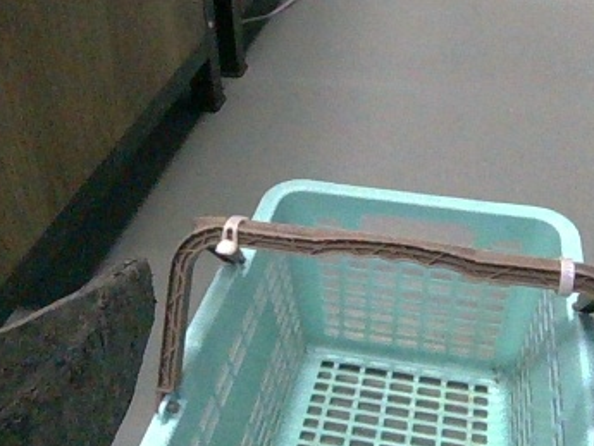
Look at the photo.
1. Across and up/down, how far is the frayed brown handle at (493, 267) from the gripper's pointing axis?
70 mm to the right, 198 mm down
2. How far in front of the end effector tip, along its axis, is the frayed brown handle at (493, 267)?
roughly 225 mm
